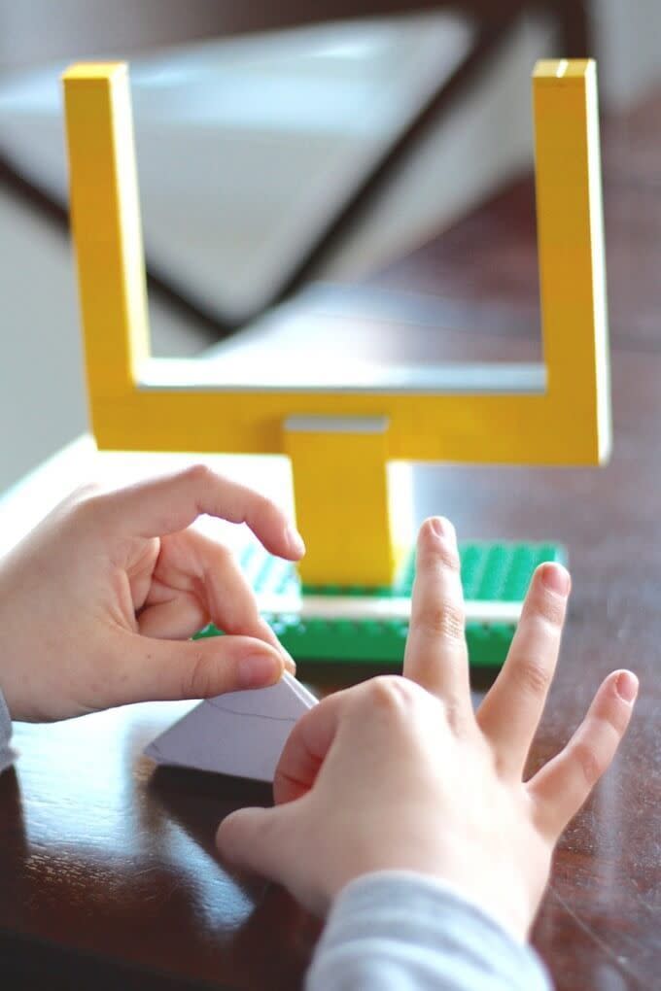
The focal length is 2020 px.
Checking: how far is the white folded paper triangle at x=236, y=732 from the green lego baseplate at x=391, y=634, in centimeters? 7.6 cm
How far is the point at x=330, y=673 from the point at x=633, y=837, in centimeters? 12.1 cm
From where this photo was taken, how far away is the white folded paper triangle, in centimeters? 54.9 cm
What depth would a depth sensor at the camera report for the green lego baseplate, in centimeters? 60.6 cm
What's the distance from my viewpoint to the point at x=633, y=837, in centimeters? 52.1 cm
